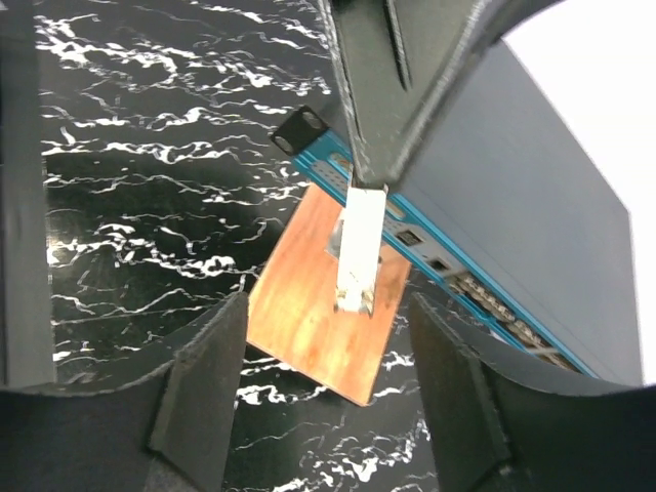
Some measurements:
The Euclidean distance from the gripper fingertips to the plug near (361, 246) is 25 mm.
